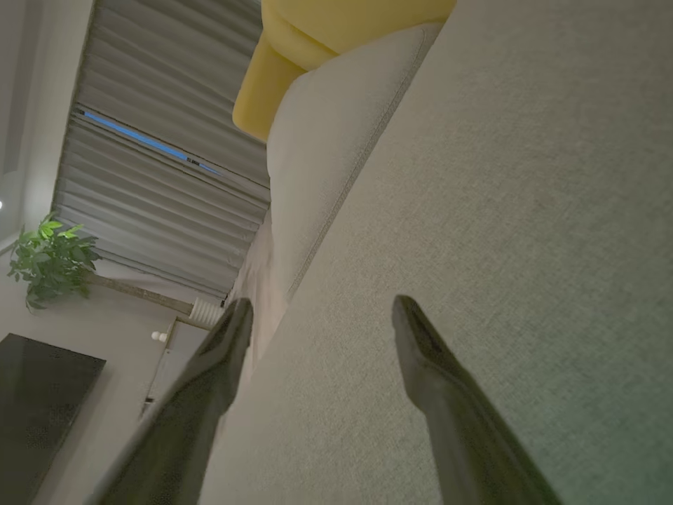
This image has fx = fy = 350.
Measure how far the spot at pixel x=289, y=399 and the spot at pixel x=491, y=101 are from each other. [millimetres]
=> I'd say 287 millimetres.
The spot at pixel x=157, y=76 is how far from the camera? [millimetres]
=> I'd estimate 3193 millimetres.
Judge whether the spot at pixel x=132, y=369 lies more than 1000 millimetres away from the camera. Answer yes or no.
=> yes
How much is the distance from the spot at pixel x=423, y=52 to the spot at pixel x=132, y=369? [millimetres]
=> I'd say 3161 millimetres.
